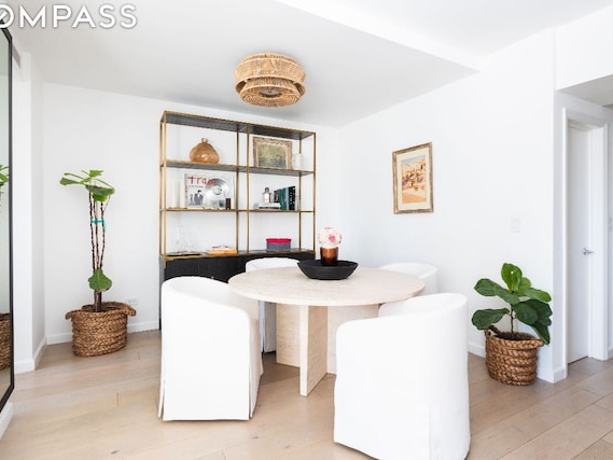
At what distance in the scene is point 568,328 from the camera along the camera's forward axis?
9.60ft

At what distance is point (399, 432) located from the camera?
5.24 feet

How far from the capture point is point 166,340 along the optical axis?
77.6 inches

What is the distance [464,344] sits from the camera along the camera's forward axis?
5.51 ft

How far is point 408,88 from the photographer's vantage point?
340cm

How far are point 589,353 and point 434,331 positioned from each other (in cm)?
251

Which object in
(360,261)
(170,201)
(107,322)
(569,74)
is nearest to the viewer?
(569,74)

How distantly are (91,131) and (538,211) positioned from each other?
386cm

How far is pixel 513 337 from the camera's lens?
2669 mm

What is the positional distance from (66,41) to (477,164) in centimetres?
323

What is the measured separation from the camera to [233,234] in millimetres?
4084

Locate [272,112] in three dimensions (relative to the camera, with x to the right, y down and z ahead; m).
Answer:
(-0.39, -1.34, 4.18)

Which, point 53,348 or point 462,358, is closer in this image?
point 462,358

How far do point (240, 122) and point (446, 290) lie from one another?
2.59m

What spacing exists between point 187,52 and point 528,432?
322 centimetres

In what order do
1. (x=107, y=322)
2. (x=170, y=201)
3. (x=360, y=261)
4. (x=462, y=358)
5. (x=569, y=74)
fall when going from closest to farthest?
(x=462, y=358) → (x=569, y=74) → (x=107, y=322) → (x=170, y=201) → (x=360, y=261)

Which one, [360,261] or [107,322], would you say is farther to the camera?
[360,261]

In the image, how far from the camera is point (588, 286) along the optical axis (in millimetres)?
3072

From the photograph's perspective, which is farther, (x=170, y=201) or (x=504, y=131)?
(x=170, y=201)

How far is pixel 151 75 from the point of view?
10.2 ft

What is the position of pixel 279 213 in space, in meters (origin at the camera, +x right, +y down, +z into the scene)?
(-0.32, -0.19, 4.37)

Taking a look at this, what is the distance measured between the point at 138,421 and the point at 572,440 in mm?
2277

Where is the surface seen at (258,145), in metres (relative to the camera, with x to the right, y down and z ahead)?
(-0.55, -0.95, 4.14)
